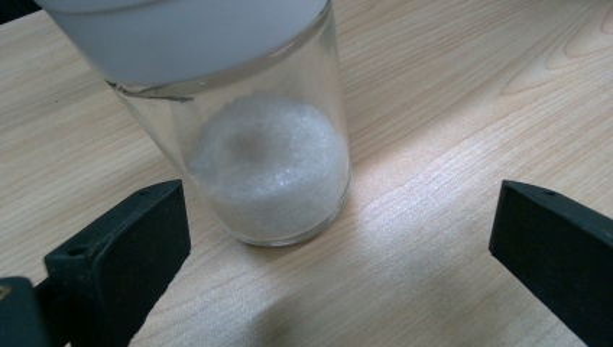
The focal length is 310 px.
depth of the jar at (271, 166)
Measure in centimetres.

8.4

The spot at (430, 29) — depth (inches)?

8.1

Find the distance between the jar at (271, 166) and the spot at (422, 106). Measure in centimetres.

10.9

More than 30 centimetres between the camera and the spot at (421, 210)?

no

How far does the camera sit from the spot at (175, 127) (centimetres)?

7.1

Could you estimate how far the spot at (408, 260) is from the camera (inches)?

4.5

